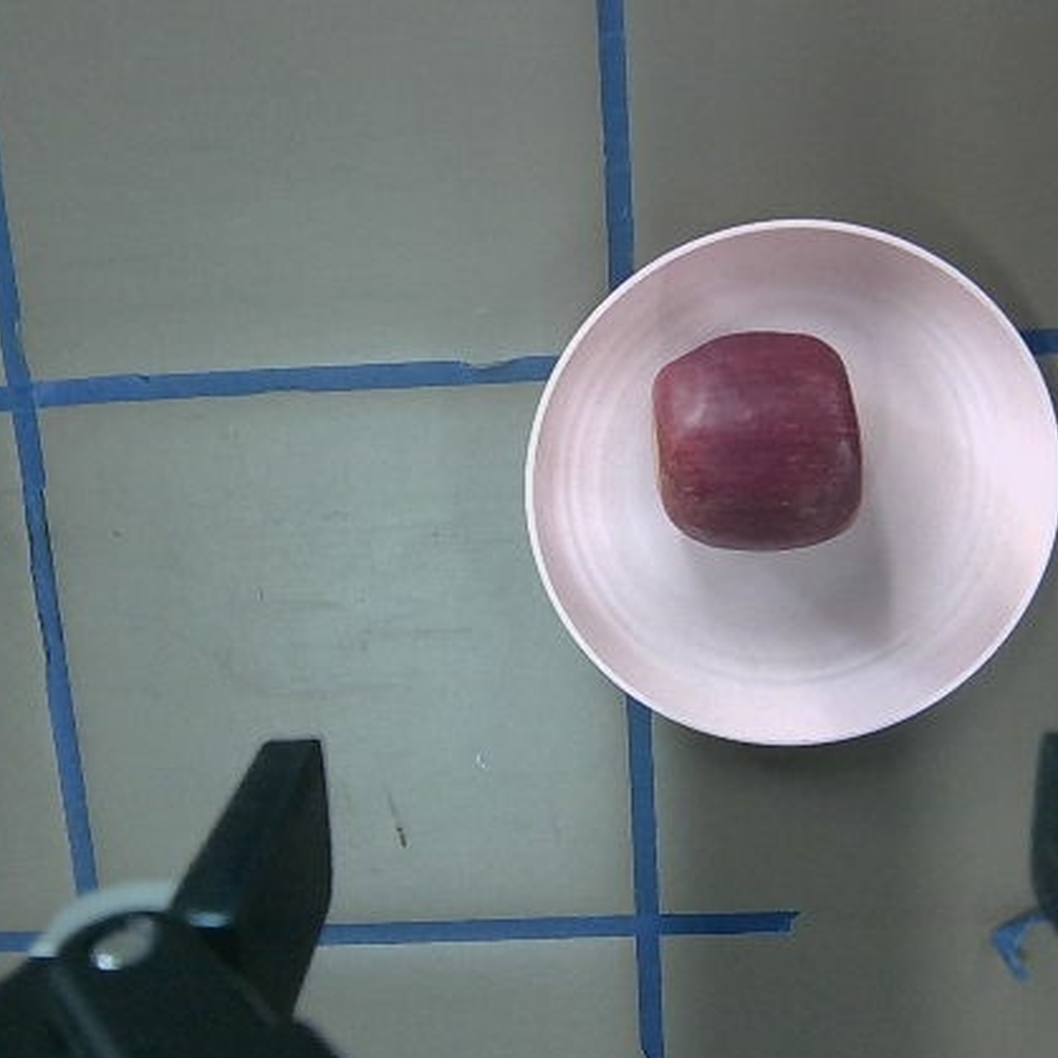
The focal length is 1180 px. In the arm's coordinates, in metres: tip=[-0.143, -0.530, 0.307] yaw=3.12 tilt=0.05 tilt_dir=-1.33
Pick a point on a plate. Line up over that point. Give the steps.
Plate: at (829, 642)
Spot straight below the gripper: (654, 481)
Gap right in the picture ≈ 0.069 m
Gap up in the picture ≈ -0.074 m
Picture right, in the arm's axes = (cos(yaw), sin(yaw)) = (cos(3.12), sin(3.12)) = (-1.000, 0.022)
Picture up, in the arm's axes = (-sin(yaw), cos(yaw)) = (-0.022, -1.000)
Move = gap right × picture right + gap up × picture up = 0.069 × (-1.000, 0.022) + (-0.074) × (-0.022, -1.000) = (-0.067, 0.076) m
New position = tip + move = (-0.143, -0.530) + (-0.067, 0.076) = (-0.210, -0.454) m
Length of the move = √((-0.067)² + 0.076²) = 0.101 m
Already lined up (within 0.02 m)? 0.101 ≥ 0.02, so no
